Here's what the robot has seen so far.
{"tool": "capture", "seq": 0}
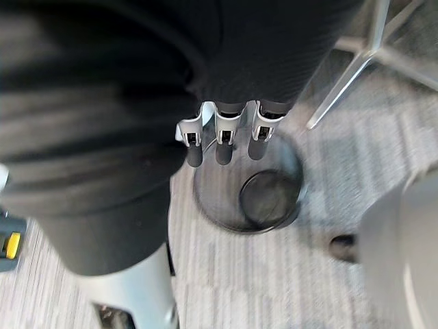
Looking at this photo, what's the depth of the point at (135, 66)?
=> 4.5 cm.
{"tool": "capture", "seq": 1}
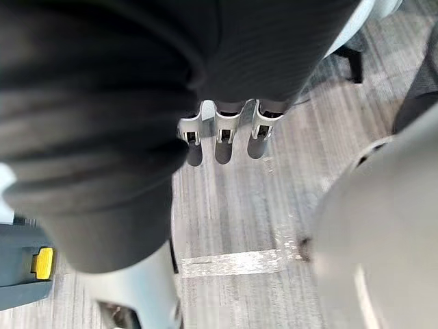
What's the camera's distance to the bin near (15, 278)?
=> 74.3 cm.
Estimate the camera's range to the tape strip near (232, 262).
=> 59.2 cm.
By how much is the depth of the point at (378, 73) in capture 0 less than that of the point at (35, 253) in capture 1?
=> 28.6 cm.
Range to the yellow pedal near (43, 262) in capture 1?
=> 83.3 cm.
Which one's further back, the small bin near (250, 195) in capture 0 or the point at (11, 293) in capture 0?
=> The point at (11, 293) in capture 0.
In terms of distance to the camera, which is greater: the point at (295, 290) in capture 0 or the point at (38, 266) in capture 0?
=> The point at (38, 266) in capture 0.
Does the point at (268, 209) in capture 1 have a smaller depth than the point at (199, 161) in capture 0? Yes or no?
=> No.
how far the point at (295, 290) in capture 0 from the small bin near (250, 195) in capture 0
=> 26.2 cm.
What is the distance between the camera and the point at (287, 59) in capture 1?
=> 6.3 cm.
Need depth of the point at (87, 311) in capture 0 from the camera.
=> 83.5 cm.
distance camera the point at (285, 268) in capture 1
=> 53.1 cm.
